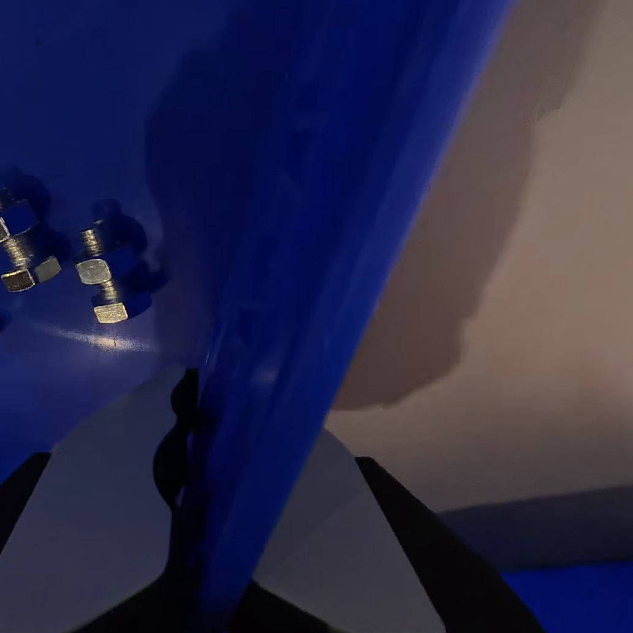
> How far from the camera would you say the point at column 224, row 506 is?
The picture puts the point at column 224, row 506 at a depth of 7.0 centimeters.
> what is distance of the point at column 79, row 602 to the camera
The distance from the camera to the point at column 79, row 602 comes out to 5.7 centimeters.
> Please report the distance between the lens and the point at column 77, row 314.
Seen from the camera, the point at column 77, row 314 lies at a depth of 15.0 centimeters.
> distance camera the point at column 512, row 392
In this image, the depth of the point at column 512, row 392 is roughly 18.5 centimeters.
> How far away does the point at column 592, row 533 sit from the point where this was shot?
Measured from the camera, the point at column 592, row 533 is 20.9 centimeters away.
> Which is nearer to the camera, would you say: the point at column 582, row 119 or the point at column 42, row 41?
From the camera's viewpoint, the closer of the point at column 582, row 119 and the point at column 42, row 41 is the point at column 42, row 41.
> In the actual world, the point at column 592, row 533 is how far from the point at column 77, row 314?
The Euclidean distance from the point at column 592, row 533 to the point at column 77, row 314 measures 21.2 centimeters.
